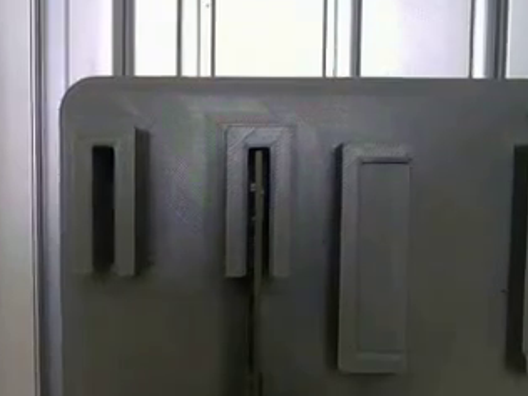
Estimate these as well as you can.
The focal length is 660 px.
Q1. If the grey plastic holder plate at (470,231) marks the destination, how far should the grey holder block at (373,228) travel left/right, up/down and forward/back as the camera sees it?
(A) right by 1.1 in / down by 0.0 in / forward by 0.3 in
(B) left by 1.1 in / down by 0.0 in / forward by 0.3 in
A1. (A) right by 1.1 in / down by 0.0 in / forward by 0.3 in

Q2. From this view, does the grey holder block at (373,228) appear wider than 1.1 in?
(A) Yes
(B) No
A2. (B) No

